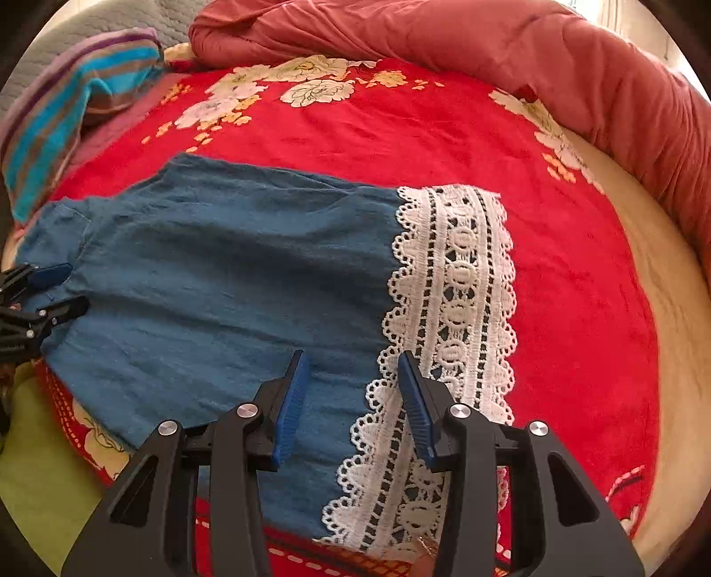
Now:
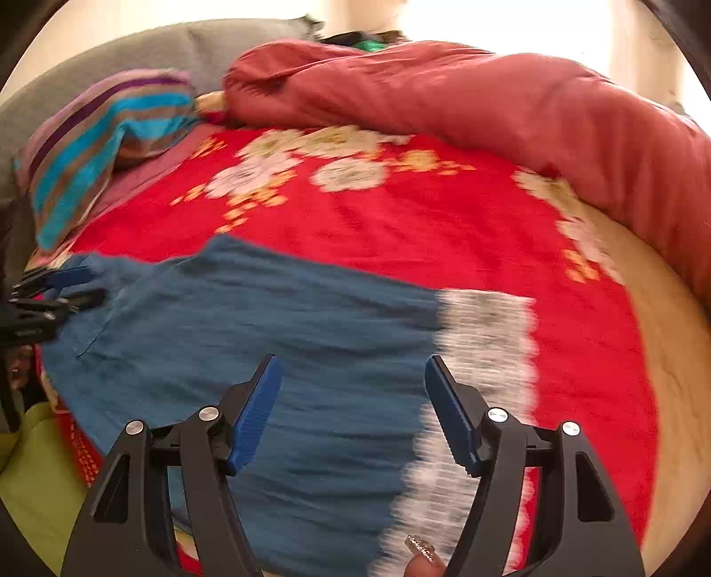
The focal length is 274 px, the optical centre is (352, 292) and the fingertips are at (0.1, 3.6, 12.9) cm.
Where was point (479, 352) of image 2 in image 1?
[449, 237]
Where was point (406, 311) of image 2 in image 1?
[372, 196]
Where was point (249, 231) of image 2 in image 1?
[216, 146]
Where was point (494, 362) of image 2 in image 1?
[465, 250]
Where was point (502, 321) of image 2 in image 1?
[472, 206]
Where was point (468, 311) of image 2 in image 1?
[436, 196]
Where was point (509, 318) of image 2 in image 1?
[480, 203]
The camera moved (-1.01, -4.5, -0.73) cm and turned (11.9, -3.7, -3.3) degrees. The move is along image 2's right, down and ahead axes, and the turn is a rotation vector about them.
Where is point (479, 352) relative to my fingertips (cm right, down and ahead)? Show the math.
Same point in image 1: (449, 237)
Lens distortion: too large to triangulate
Depth ≈ 16.1 cm
Right of the camera ≈ 8.3 cm
Down from the camera ≈ 3.9 cm
Offset = (right, down, depth) - fingertips = (8.3, 3.9, 16.1) - (0.1, 3.6, 12.9) = (8.2, 0.3, 3.2) cm
Between the fingers? no
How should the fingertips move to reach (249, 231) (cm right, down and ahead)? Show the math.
Same point in image 1: (216, 146)
Lens distortion: too large to triangulate
Depth ≈ 29.5 cm
Right of the camera ≈ -12.0 cm
Down from the camera ≈ -7.1 cm
Offset = (right, down, depth) - fingertips = (-12.0, -7.1, 29.5) - (0.1, 3.6, 12.9) = (-12.1, -10.7, 16.6) cm
Between the fingers? no
